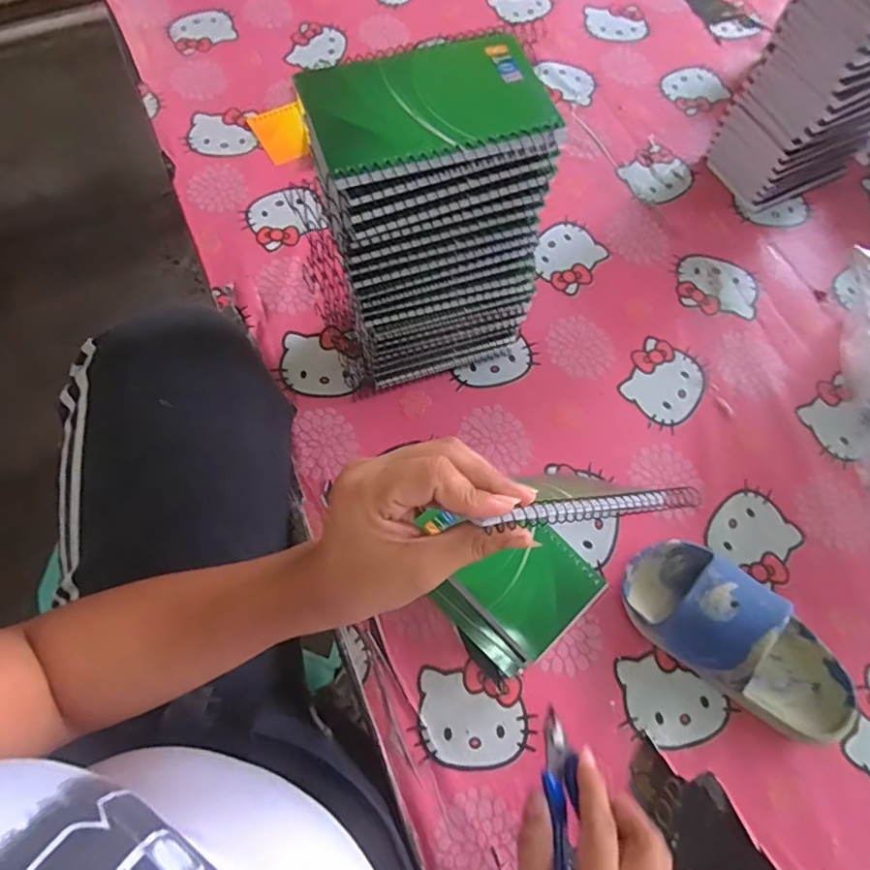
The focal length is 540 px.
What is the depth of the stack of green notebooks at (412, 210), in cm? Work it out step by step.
Edge pixels: (416, 49), (490, 357)
Actual size across the view ≈ 23.6 cm
Apparent size = √((490 - 416)² + (357 - 49)²) = 317 px
Depth = focal length × actual size / apparent size = 540 × 23.6 / 317 = 40.2 cm
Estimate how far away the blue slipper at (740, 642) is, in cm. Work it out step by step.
Edge pixels: (628, 562), (856, 722)
Actual size across the view ≈ 20.4 cm
Apparent size = √((856 - 628)² + (722 - 562)²) = 279 px
Depth = focal length × actual size / apparent size = 540 × 20.4 / 279 = 39.5 cm
